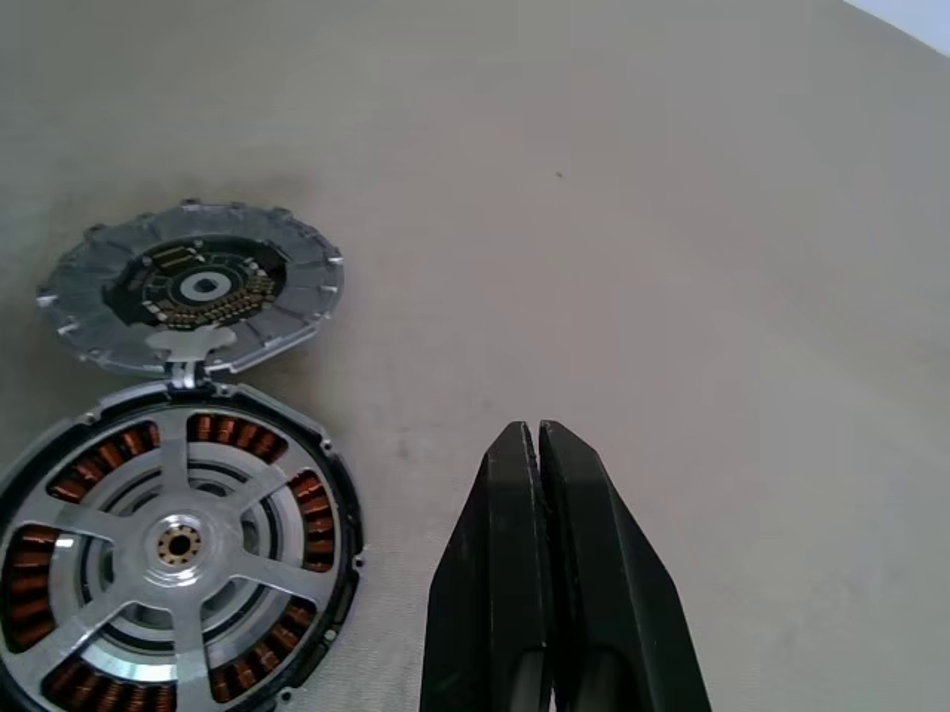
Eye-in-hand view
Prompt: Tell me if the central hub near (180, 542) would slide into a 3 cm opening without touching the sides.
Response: Yes

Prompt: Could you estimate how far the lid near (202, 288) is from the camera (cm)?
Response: About 19.4 cm

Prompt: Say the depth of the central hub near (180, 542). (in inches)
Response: About 5.9 in

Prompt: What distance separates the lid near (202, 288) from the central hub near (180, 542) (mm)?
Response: About 84 mm

